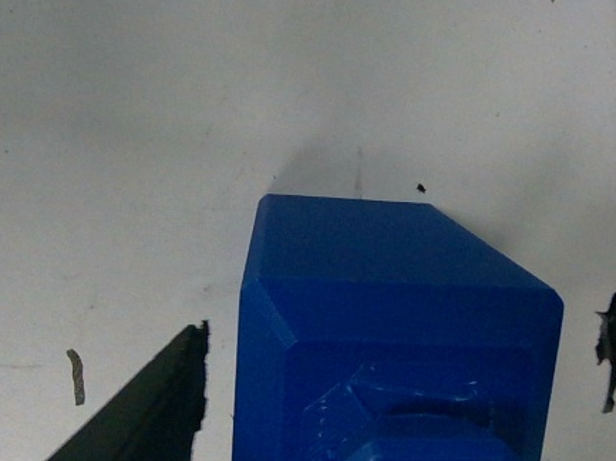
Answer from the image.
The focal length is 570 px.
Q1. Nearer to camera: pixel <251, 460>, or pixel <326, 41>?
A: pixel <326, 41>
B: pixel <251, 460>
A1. B: pixel <251, 460>

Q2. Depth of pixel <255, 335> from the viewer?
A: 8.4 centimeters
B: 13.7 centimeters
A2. A: 8.4 centimeters

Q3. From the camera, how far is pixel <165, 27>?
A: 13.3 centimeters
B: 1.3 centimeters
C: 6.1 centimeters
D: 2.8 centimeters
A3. A: 13.3 centimeters

